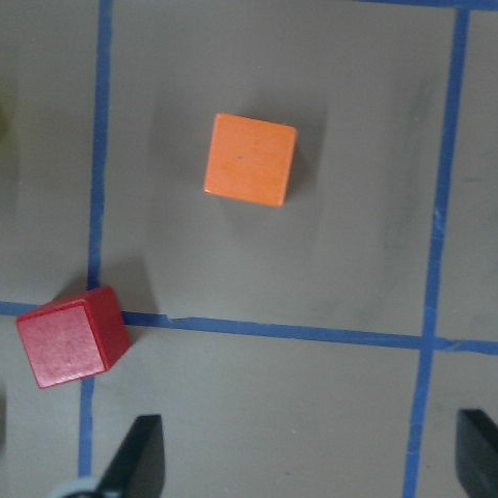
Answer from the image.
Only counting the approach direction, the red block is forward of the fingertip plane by 14.2cm.
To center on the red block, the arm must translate left.
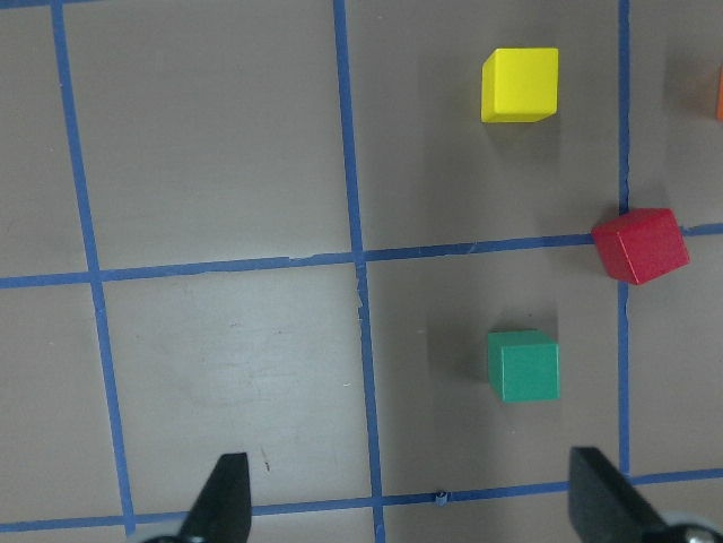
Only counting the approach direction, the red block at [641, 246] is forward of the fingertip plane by 27.6cm.
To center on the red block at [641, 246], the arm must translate right.
